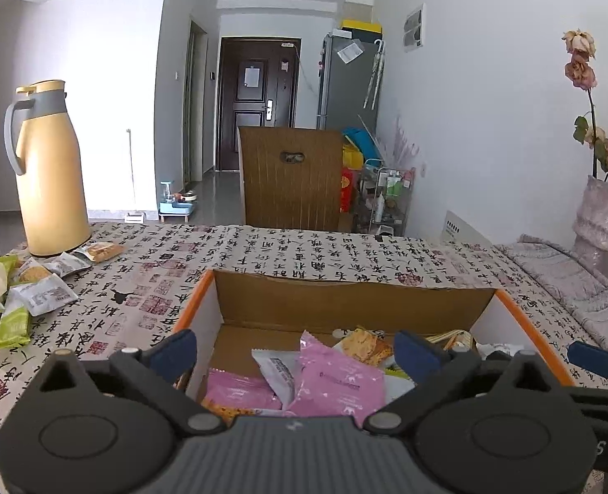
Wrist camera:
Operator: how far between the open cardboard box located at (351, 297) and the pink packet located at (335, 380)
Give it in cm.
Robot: 13.0
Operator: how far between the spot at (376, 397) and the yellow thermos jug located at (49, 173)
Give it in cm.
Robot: 55.9
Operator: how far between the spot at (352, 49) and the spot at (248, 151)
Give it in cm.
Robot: 221.6
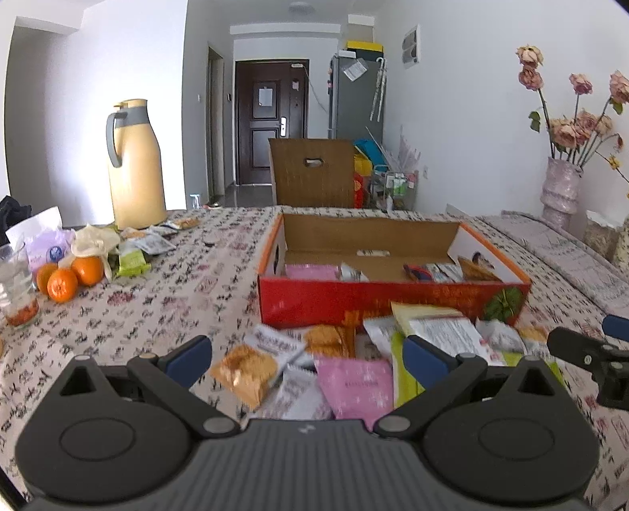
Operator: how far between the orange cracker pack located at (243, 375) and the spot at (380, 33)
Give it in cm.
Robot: 371.0
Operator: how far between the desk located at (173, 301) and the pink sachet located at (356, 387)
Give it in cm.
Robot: 26.7
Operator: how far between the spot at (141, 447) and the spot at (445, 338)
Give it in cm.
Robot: 25.0
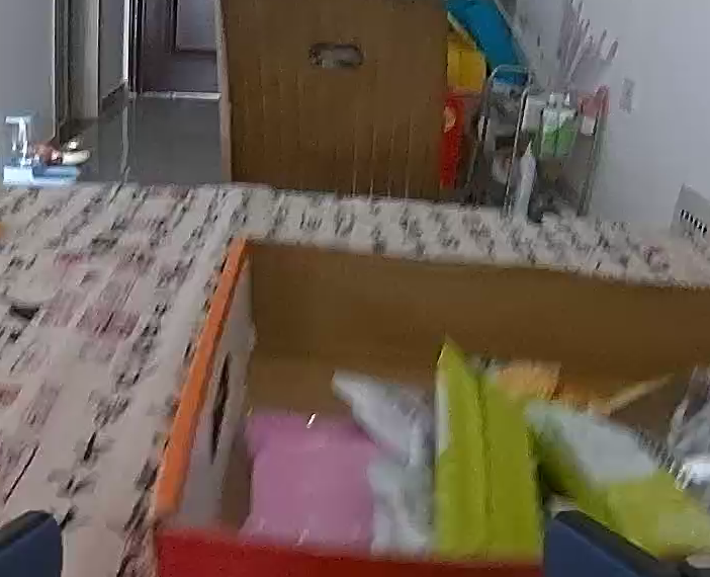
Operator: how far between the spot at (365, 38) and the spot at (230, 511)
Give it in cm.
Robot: 103.4
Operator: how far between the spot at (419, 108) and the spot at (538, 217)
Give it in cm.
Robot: 57.6
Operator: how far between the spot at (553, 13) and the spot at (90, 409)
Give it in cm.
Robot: 251.0
